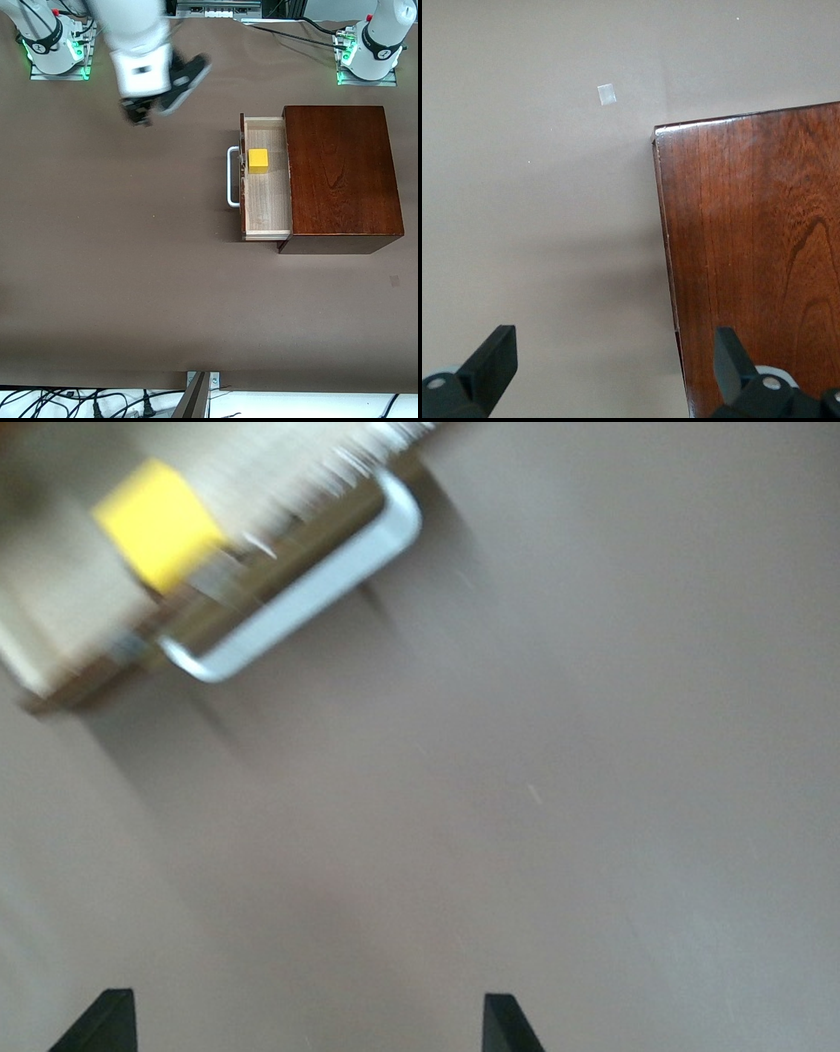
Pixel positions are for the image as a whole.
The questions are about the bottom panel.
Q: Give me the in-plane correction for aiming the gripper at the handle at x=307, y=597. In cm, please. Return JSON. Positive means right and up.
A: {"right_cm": -1.5, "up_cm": 15.1}
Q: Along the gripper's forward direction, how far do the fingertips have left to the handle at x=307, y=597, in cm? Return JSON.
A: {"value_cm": 19.9}
